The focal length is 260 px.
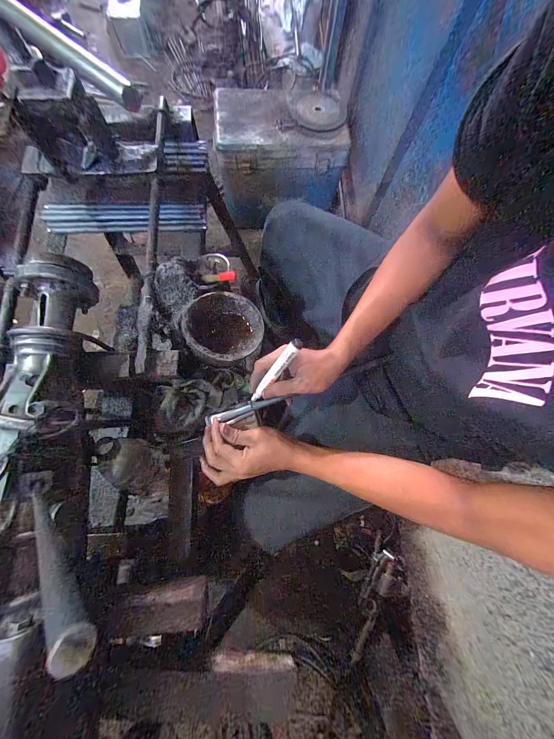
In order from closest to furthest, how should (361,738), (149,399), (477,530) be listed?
1. (477,530)
2. (149,399)
3. (361,738)

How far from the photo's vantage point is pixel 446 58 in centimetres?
58.6

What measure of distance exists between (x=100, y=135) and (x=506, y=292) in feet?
1.925

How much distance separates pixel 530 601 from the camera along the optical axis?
503 millimetres

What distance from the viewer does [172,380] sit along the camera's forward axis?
404 millimetres

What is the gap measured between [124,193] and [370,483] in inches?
25.64

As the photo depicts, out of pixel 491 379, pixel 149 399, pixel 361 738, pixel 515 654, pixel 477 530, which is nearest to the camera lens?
pixel 491 379

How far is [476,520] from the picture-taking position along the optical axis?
0.958ft

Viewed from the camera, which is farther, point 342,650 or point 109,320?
point 109,320

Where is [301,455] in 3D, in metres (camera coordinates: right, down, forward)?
(0.036, 0.124, 0.373)

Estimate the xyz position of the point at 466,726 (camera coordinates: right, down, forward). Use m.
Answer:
(0.512, 0.961, 0.699)

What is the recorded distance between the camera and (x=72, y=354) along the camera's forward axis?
0.337 metres

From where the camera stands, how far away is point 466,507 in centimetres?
30.4

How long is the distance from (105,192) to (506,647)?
1.231m

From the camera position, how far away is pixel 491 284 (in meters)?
0.246

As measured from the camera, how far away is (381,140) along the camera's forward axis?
992 millimetres

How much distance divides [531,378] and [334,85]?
1.416 metres

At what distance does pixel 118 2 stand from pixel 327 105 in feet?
5.940

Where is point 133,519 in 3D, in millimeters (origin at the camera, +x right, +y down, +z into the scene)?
(-347, 363, 627)

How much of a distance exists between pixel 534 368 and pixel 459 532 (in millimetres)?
216

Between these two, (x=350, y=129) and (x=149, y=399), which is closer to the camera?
(x=149, y=399)

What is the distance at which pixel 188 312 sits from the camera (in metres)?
0.406
